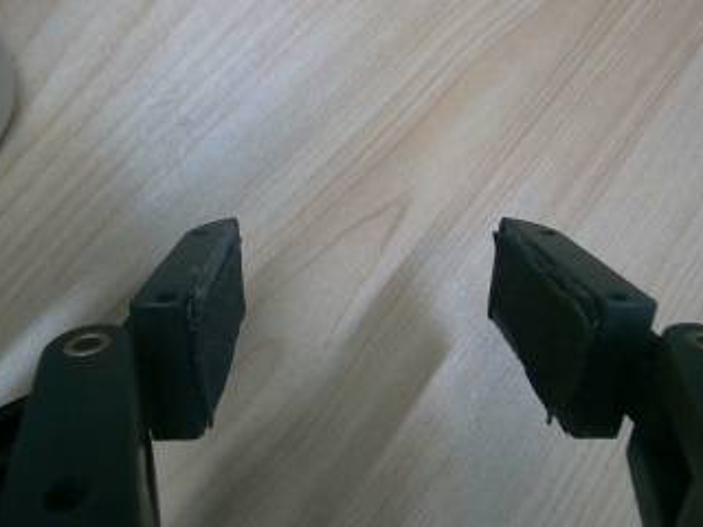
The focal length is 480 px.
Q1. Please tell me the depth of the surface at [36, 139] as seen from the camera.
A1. It's roughly 11 centimetres from the lens.

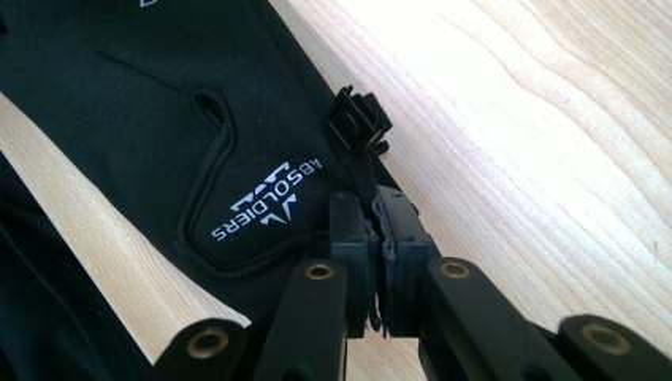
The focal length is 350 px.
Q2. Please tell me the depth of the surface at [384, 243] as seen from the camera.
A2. It's roughly 8 centimetres from the lens.

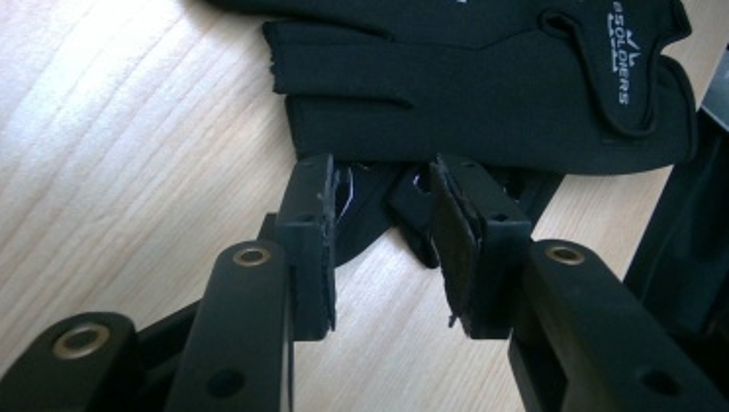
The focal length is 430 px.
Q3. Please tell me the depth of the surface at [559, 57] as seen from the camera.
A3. It's roughly 17 centimetres from the lens.

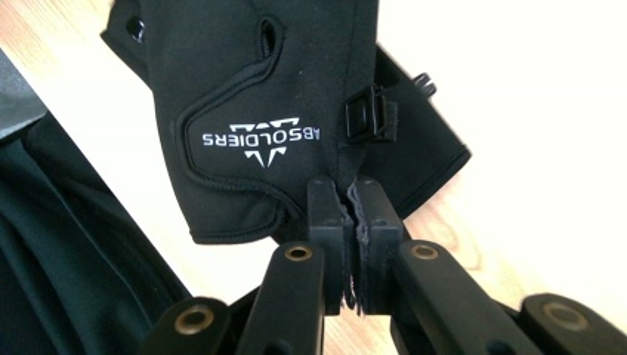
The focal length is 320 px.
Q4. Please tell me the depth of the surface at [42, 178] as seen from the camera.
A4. It's roughly 24 centimetres from the lens.

